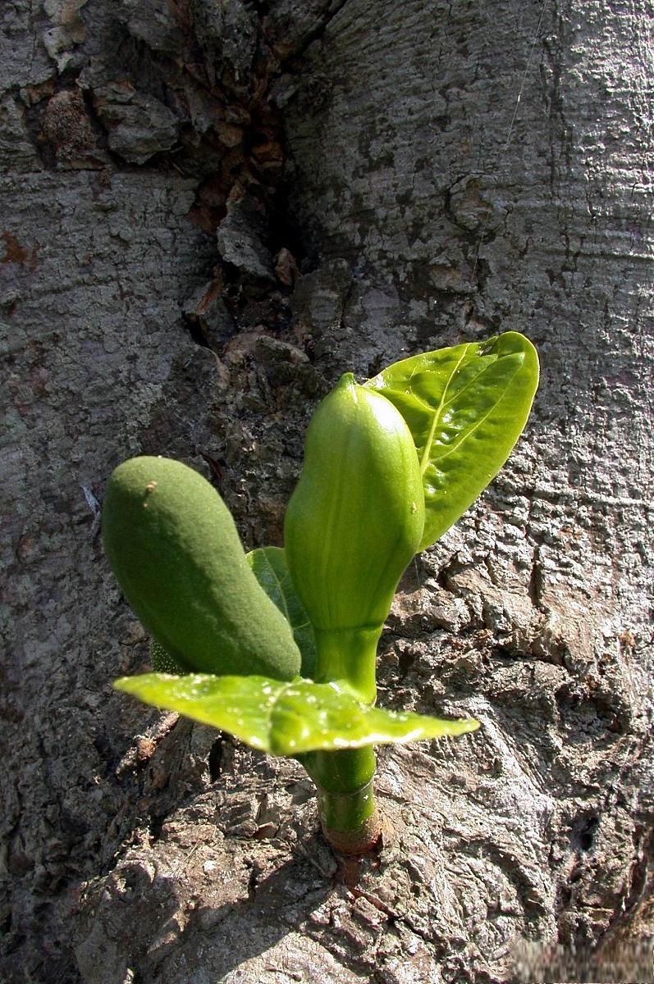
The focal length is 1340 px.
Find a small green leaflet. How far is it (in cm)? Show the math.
Pixel: (285, 712)
Opposite edges: (113, 685), (473, 729)
Span in pixels = sqrt((473 - 113)**2 + (729 - 685)**2) = 363 px
Real span ~ 6.1 cm
Distance from the camera = focal length * real span / span in pixels = 1340 * 6.1 / 363 = 22.5 cm
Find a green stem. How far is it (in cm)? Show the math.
Pixel: (347, 763)
Opposite edges: (347, 630), (347, 852)
Span in pixels = 852 - 630 = 222 px
Real span ~ 4.5 cm
Distance from the camera = focal length * real span / span in pixels = 1340 * 4.5 / 222 = 27.2 cm
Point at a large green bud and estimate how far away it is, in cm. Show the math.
Pixel: (353, 526)
Opposite edges: (344, 677), (353, 375)
Span in pixels = sqrt((353 - 344)**2 + (677 - 375)**2) = 302 px
Real span ~ 5.9 cm
Distance from the camera = focal length * real span / span in pixels = 1340 * 5.9 / 302 = 26.2 cm
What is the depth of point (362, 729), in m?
0.223
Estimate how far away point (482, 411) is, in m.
0.313
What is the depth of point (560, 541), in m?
0.349
